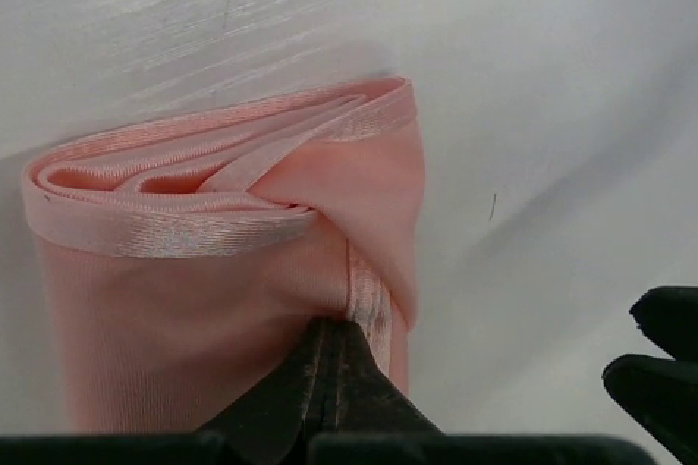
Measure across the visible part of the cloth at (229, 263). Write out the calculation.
Physical size: about 8.4 cm
Edge pixels: (48, 298), (414, 229)
Apparent size = sqrt((414 - 48)^2 + (298 - 229)^2) = 372 px
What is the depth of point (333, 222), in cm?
12.5
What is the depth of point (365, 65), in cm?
13.8
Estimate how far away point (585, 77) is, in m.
0.185
